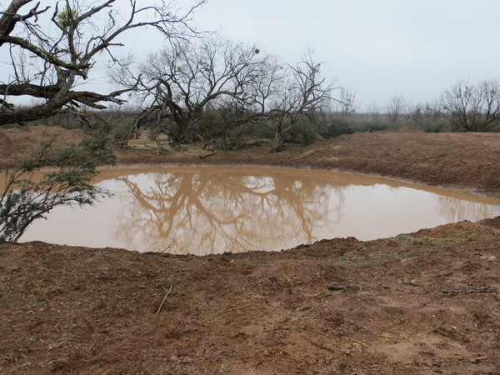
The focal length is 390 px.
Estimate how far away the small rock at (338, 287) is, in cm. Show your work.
Edge pixels: (326, 287), (347, 286)
Actual size: about 23.9 cm
Size in pixels = sqrt((347 - 326)^2 + (287 - 286)^2) = 21 px
Depth = focal length * actual size / size in pixels = 390 * 23.9 / 21 = 443.9 cm
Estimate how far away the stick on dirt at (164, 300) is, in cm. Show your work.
Edge pixels: (172, 285), (156, 313)
Actual size: about 33.8 cm
Size in pixels = sqrt((172 - 156)^2 + (313 - 285)^2) = 32 px
Depth = focal length * actual size / size in pixels = 390 * 33.8 / 32 = 411.9 cm
